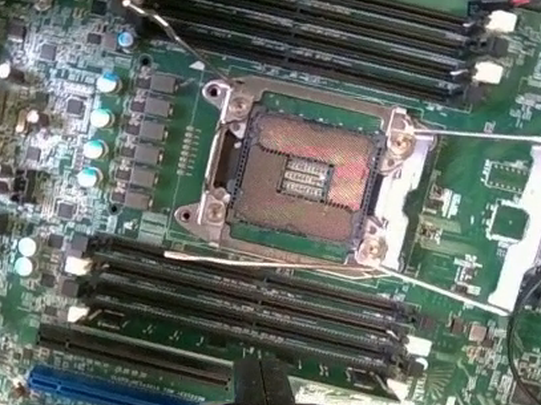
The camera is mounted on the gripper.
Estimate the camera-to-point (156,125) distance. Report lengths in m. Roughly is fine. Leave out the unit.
0.22
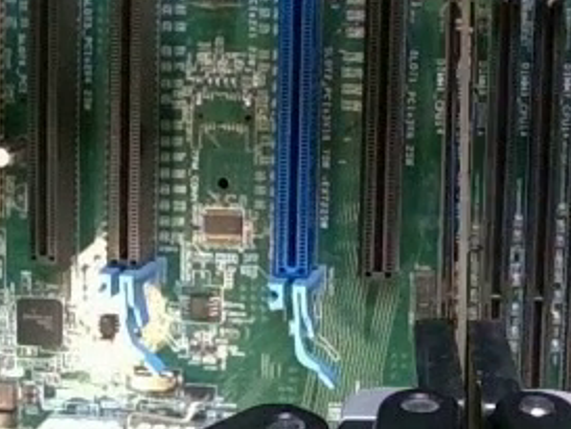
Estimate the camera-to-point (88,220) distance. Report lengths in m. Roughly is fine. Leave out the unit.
0.21
